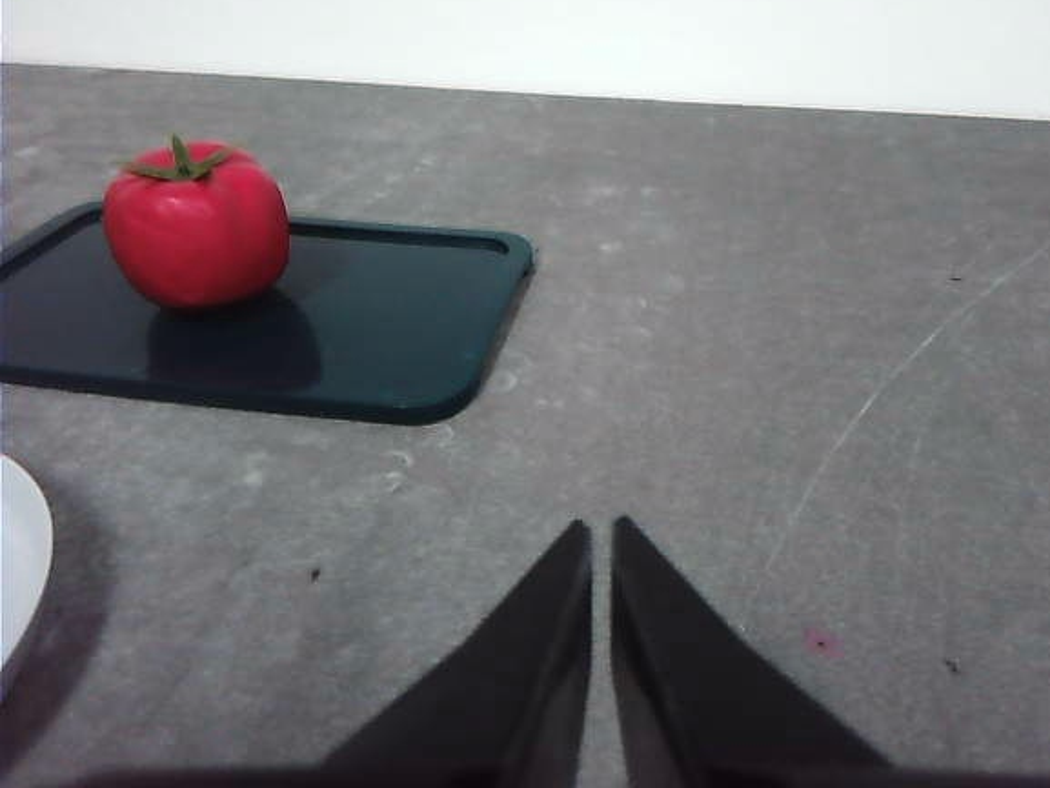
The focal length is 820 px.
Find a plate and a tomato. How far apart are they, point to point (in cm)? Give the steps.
Plate: pixel (26, 523), depth ≈ 26.4 cm
Tomato: pixel (195, 215), depth ≈ 34.9 cm
Difference across the image ≈ 11.3 cm
Depth difference = 34.9 − 26.4 = 8.5 cm
Straight-line distance = √(difference across the image² + depth difference²) = √(11.3² + 8.5²) = 14.1 cm
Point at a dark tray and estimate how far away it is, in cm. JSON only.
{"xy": [383, 323], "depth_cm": 38.2}
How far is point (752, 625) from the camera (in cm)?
25.1
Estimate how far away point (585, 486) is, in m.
0.299
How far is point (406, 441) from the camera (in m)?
0.319
